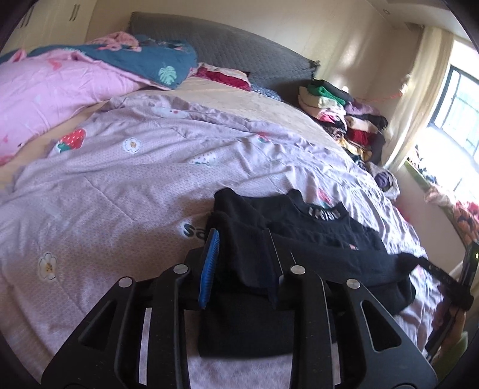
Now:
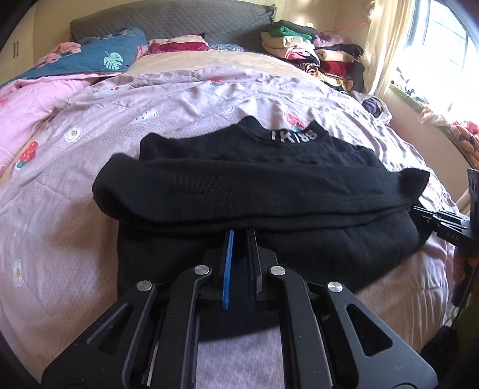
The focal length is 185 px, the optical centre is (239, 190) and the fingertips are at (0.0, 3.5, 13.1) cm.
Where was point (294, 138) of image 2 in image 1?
[324, 216]
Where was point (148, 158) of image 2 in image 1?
[224, 211]
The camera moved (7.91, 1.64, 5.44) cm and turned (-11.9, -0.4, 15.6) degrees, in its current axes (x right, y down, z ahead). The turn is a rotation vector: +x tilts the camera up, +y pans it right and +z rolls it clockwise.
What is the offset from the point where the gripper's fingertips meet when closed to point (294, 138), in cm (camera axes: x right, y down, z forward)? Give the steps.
In image 1: (324, 216)
Lens distortion: too large to triangulate
Depth: about 26.6 cm
Right of the camera: about 8.5 cm
Down from the camera: about -8.0 cm
From the fingertips = (right, down, depth) - fingertips = (8.5, -8.0, 26.6) - (0.0, 3.5, 13.1) = (8.5, -11.5, 13.5) cm
Between the fingers? no
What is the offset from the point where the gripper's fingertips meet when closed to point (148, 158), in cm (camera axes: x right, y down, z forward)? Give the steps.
In image 1: (224, 211)
Lens distortion: too large to triangulate
Depth: about 17.3 cm
Right of the camera: about -9.4 cm
Down from the camera: about -3.4 cm
From the fingertips = (right, down, depth) - fingertips = (-9.4, -3.4, 17.3) - (0.0, 3.5, 13.1) = (-9.4, -6.9, 4.2) cm
Between the fingers? no
